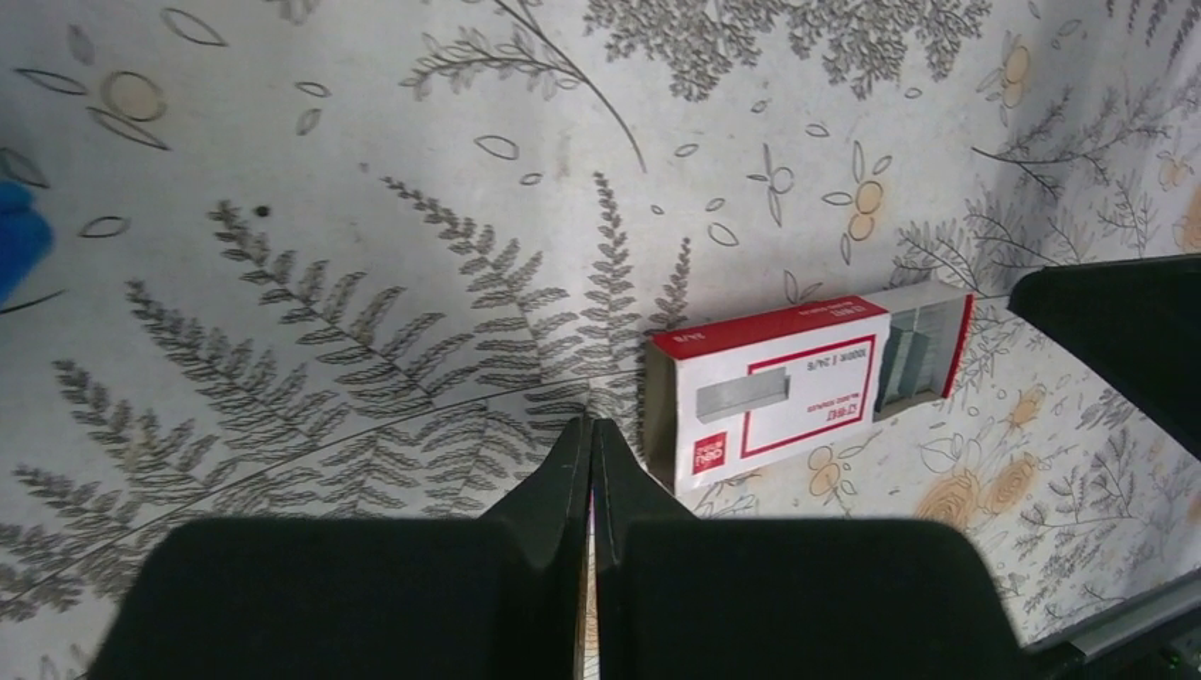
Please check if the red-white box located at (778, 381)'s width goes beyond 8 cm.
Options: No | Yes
No
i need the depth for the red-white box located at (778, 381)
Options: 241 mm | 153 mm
153 mm
